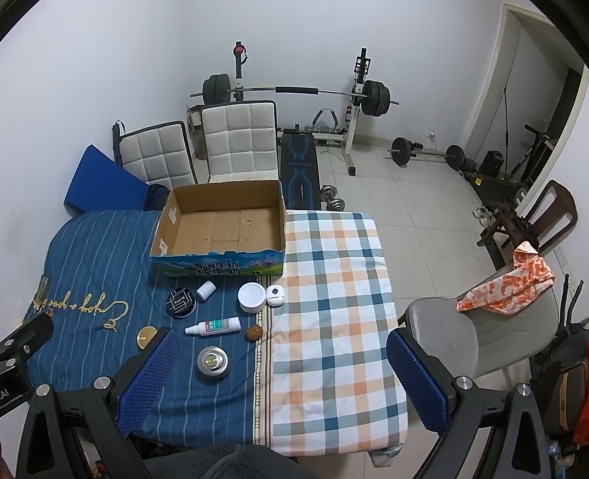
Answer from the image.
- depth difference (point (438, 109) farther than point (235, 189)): 135 cm
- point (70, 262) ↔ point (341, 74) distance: 237 cm
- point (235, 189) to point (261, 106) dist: 69 cm
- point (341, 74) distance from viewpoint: 188 cm
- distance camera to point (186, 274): 61 cm
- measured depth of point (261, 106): 115 cm
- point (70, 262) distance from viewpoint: 58 cm
